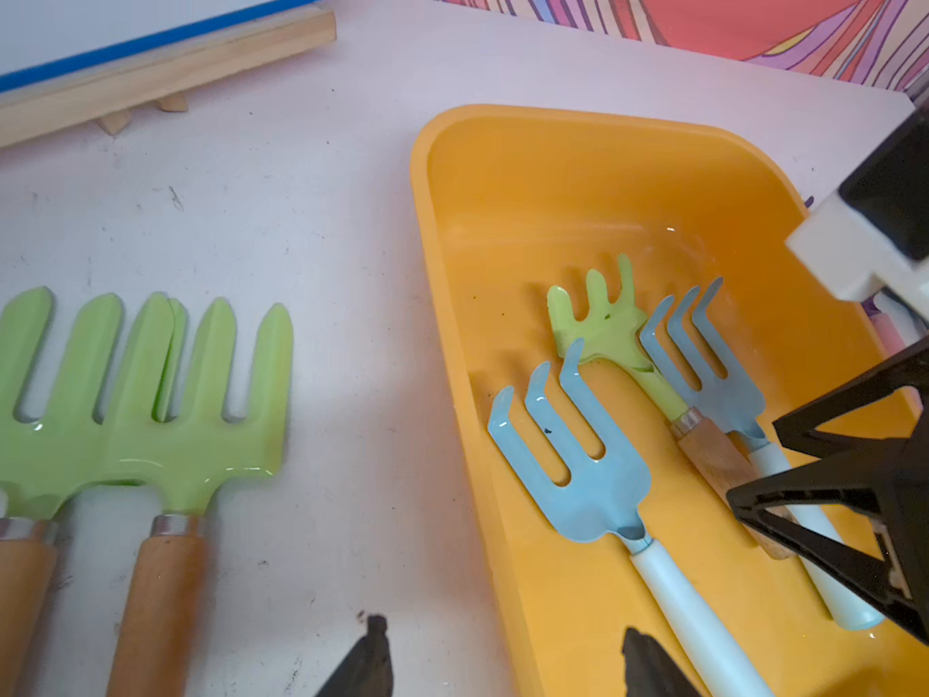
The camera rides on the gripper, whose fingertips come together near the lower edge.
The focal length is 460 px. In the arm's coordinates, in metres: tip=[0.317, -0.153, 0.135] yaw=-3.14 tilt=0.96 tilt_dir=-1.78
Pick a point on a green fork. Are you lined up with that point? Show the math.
Green fork: pixel (185, 453)
Going straight down, the gripper lands at: (423, 652)
Offset right in the image ≈ -0.108 m
Offset up in the image ≈ 0.071 m
Image right, in the arm's axes = (cos(yaw), sin(yaw)) = (cos(-3.14), sin(-3.14)) = (-1.000, -0.002)
Image up, in the arm's axes = (-sin(yaw), cos(yaw)) = (0.002, -1.000)
Move = offset right × image right + offset up × image up = -0.108 × (-1.000, -0.002) + 0.071 × (0.002, -1.000) = (0.108, -0.071) m
New position = tip + move = (0.317, -0.153) + (0.108, -0.071) = (0.425, -0.224) m
Distance to move = √(0.108² + (-0.071)²) = 0.129 m
Lined up (within 0.02 m)? 0.129 ≥ 0.02, so no
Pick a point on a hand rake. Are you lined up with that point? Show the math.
Hand rake: pixel (590, 507)
Going straight down, the gripper lands at: (423, 652)
Offset right in the image ≈ 0.082 m
Offset up in the image ≈ 0.064 m
Image right, in the arm's axes = (cos(yaw), sin(yaw)) = (cos(-3.14), sin(-3.14)) = (-1.000, -0.002)
Image up, in the arm's axes = (-sin(yaw), cos(yaw)) = (0.002, -1.000)
Move = offset right × image right + offset up × image up = 0.082 × (-1.000, -0.002) + 0.064 × (0.002, -1.000) = (-0.082, -0.064) m
New position = tip + move = (0.317, -0.153) + (-0.082, -0.064) = (0.235, -0.217) m
Distance to move = √((-0.082)² + (-0.064)²) = 0.104 m
Lined up (within 0.02 m)? 0.104 ≥ 0.02, so no
